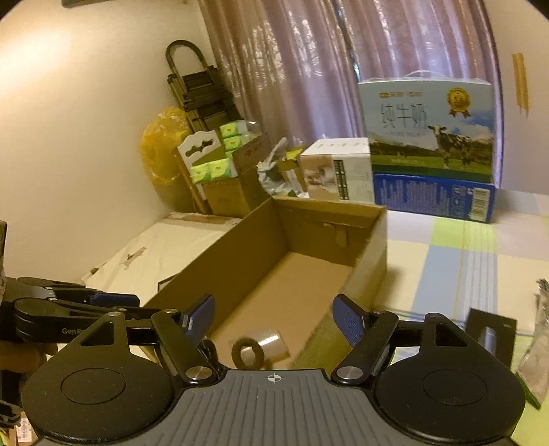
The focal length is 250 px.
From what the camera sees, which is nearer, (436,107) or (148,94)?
(436,107)

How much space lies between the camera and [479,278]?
321mm

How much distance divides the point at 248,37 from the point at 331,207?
1.692 meters

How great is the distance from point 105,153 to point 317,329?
160.5 cm

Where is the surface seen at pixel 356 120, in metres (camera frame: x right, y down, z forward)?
(0.496, -0.704, 1.389)

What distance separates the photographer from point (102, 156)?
4.070 ft

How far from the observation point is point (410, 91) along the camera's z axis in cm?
37.0

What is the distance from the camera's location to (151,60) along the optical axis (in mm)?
1307

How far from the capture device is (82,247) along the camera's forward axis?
49.18 inches

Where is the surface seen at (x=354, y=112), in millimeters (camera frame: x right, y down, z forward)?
(484, -752, 1362)

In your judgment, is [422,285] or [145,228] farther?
[145,228]

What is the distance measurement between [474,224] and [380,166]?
0.247 m

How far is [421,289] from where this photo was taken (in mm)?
354

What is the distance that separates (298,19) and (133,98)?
1.155m

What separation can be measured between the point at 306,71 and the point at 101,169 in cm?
140.5

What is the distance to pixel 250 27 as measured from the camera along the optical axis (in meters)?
1.320

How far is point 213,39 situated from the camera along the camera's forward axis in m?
1.538

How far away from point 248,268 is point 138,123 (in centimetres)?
148.0

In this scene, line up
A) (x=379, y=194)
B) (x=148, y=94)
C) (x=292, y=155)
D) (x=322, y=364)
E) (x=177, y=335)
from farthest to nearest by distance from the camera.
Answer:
(x=148, y=94) > (x=292, y=155) > (x=379, y=194) > (x=322, y=364) > (x=177, y=335)

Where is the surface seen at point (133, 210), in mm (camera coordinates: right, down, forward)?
(-912, -172, 1478)

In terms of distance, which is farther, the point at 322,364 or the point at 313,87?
the point at 313,87

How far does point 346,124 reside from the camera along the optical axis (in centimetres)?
147.0

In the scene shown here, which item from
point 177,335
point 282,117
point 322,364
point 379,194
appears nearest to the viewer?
point 177,335
